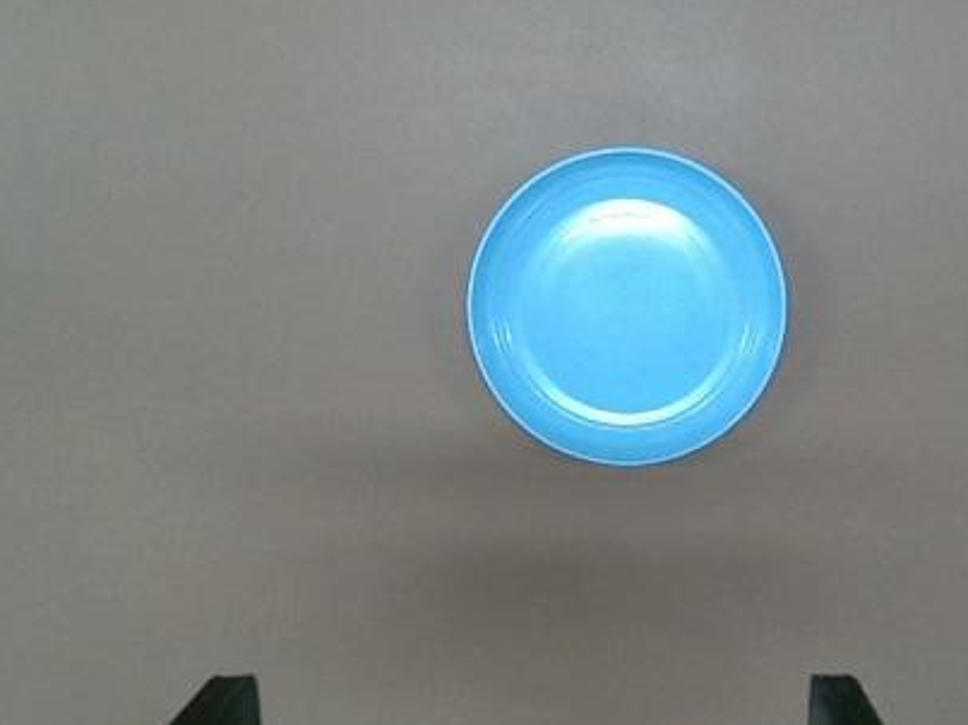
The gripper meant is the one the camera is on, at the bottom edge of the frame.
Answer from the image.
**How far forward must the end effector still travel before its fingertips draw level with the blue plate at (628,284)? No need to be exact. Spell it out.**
forty-three centimetres

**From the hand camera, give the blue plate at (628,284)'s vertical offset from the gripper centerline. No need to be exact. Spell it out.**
six centimetres up

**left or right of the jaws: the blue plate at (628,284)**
right

